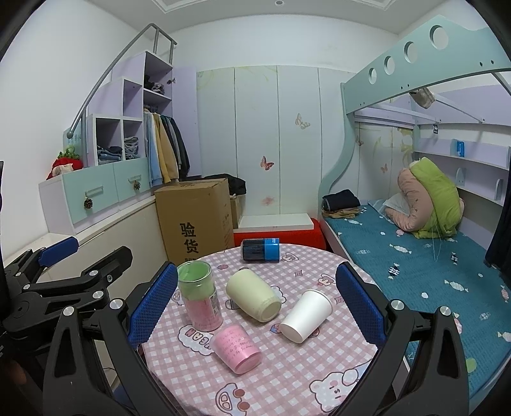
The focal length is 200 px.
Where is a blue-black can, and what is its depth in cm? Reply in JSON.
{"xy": [260, 250], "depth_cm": 55.7}
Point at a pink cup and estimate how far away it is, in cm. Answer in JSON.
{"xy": [237, 349], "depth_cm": 23.9}
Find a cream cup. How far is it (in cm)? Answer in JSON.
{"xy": [254, 294], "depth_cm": 35.3}
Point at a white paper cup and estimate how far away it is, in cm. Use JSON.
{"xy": [307, 315], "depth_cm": 29.6}
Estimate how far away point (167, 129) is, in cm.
142.5
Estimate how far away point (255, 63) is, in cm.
151.8
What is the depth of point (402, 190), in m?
1.345
